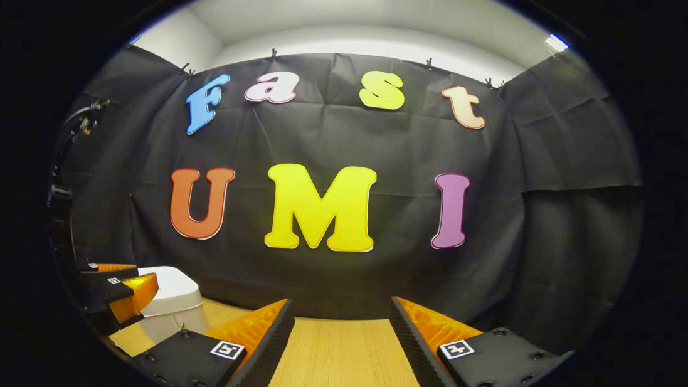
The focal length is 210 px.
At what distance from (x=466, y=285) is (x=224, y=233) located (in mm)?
1008

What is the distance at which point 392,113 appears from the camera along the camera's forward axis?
780mm

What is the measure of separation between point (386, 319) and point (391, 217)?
1.627 feet

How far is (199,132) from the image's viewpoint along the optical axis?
71.5 centimetres

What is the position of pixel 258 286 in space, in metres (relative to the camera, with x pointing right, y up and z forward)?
(-0.323, -0.390, 0.632)

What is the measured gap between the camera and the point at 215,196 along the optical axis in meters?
0.671

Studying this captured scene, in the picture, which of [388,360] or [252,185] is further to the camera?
[252,185]

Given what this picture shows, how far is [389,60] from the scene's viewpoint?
88.8cm

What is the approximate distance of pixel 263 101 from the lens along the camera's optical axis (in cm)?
75.3

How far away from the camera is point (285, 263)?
25.27 inches

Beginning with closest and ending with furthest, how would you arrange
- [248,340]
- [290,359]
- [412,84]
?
[248,340]
[290,359]
[412,84]

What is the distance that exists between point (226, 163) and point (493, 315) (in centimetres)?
151.0

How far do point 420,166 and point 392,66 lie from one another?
70.0cm

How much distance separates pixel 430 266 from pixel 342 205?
0.426m

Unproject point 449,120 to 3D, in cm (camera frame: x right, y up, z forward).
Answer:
(47.8, 39.0, 78.3)

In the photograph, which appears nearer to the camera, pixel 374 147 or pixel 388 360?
pixel 388 360

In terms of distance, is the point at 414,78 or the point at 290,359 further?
the point at 414,78

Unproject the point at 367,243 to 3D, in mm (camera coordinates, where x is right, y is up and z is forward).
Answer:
(79, -191, 656)

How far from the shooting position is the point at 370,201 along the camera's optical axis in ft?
2.231

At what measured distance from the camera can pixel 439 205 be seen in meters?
0.688

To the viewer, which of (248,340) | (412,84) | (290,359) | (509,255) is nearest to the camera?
(248,340)

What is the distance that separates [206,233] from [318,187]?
0.490m

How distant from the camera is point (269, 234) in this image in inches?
25.43
